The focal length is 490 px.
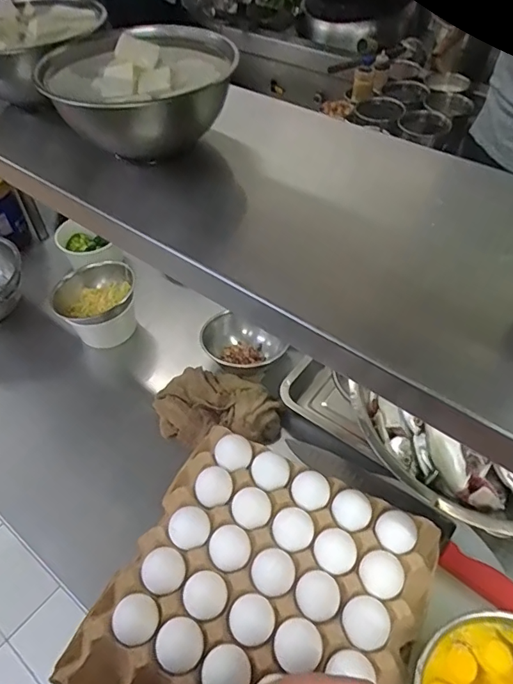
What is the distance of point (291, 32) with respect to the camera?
2268 millimetres

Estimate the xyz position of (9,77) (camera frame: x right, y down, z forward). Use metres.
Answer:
(-0.272, -0.291, 0.535)

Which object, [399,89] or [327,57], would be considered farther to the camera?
[327,57]

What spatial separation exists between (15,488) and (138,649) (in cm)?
57.5

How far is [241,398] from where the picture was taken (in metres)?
0.80

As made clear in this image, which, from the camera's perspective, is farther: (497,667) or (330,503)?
(330,503)

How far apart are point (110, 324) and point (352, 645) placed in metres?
0.66

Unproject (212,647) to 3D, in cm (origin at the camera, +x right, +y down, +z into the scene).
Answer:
(-3.9, 27.5, 43.7)

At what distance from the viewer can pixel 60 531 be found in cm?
89.0

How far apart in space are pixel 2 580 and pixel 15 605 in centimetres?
7.8

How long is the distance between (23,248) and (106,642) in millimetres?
942

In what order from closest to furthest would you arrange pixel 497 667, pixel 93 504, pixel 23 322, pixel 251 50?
pixel 497 667, pixel 93 504, pixel 23 322, pixel 251 50

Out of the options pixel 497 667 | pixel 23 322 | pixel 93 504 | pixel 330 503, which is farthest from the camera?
pixel 23 322

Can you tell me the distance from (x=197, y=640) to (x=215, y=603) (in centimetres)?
3.5

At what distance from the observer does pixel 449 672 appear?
41.9 cm

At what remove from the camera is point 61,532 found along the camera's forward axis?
888mm

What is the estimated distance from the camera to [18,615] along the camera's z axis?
1.40 meters

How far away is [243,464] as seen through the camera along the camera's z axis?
55.4 centimetres

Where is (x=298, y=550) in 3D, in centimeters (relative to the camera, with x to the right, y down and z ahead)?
(4.3, 21.2, 49.4)

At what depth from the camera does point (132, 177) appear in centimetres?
49.7

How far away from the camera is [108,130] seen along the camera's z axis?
1.337 ft

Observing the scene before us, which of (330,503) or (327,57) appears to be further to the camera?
(327,57)

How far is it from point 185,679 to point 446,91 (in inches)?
71.95
